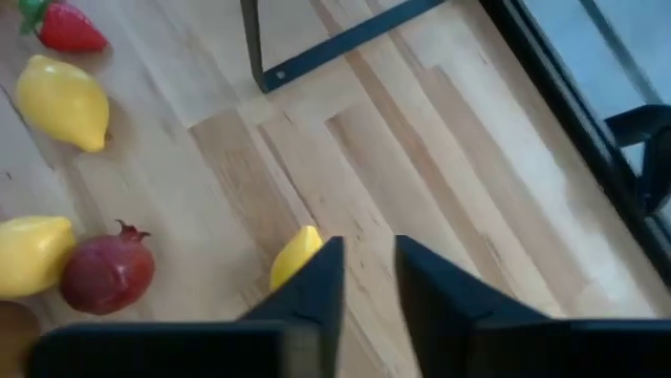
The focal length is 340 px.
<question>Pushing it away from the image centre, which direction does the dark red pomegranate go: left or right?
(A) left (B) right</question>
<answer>A</answer>
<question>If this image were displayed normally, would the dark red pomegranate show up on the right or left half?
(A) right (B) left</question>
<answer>B</answer>
